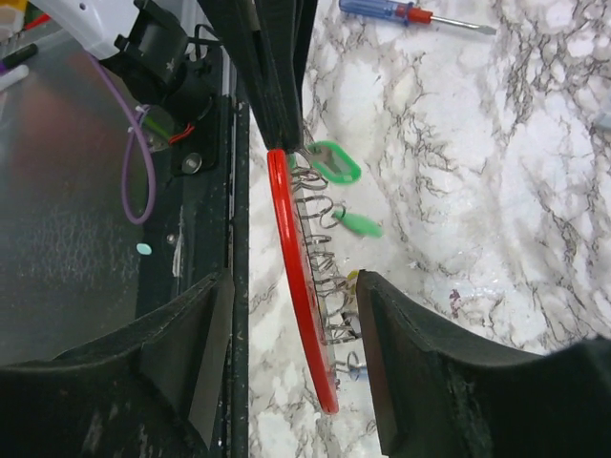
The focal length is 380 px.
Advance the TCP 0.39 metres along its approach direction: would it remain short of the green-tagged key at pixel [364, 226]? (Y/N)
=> N.
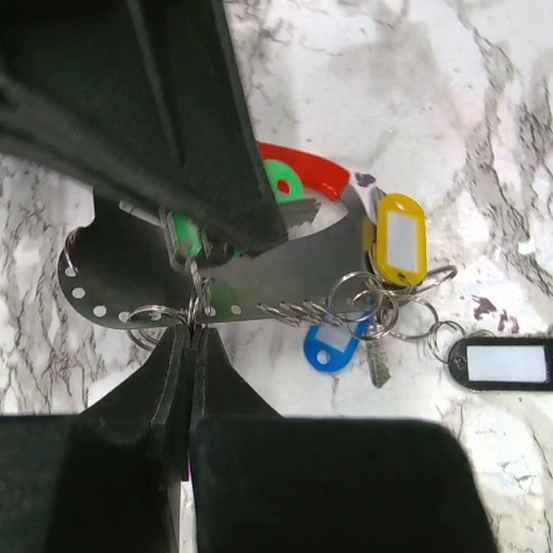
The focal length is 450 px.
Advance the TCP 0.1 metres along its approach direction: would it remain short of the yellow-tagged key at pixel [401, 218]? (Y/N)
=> N.
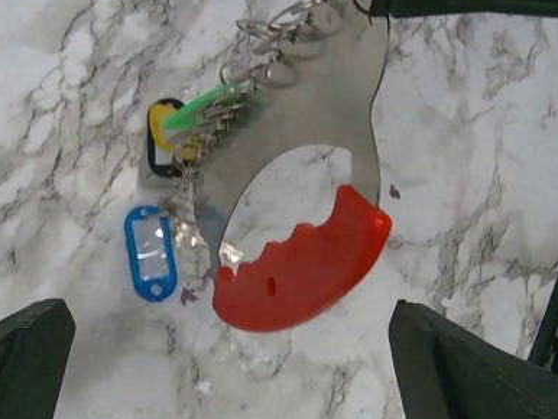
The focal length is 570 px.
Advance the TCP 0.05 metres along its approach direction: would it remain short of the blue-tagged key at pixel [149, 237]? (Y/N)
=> Y.
